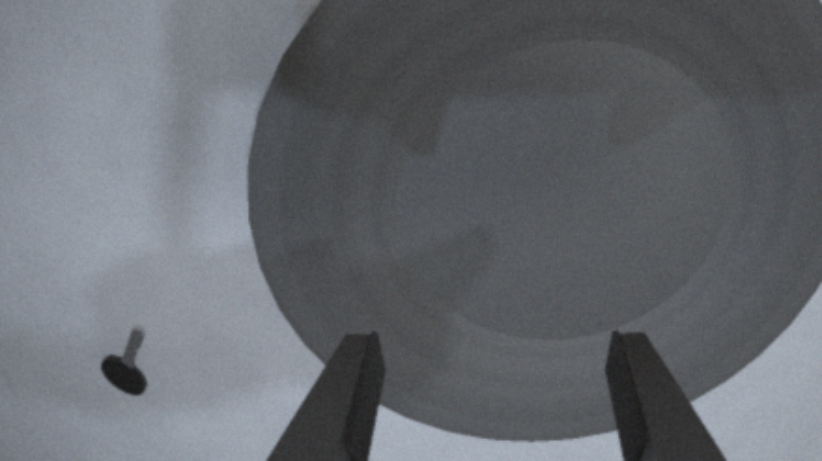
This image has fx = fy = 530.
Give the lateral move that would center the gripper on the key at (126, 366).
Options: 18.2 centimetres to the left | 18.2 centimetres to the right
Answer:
18.2 centimetres to the left
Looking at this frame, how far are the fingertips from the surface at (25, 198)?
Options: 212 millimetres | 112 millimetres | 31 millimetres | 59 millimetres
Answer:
212 millimetres
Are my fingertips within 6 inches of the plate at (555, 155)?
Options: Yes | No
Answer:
Yes
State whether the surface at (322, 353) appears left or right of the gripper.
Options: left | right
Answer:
left
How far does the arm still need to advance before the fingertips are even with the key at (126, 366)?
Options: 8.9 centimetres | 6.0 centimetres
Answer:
6.0 centimetres
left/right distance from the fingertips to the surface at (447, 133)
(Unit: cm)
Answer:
1.4 centimetres to the left
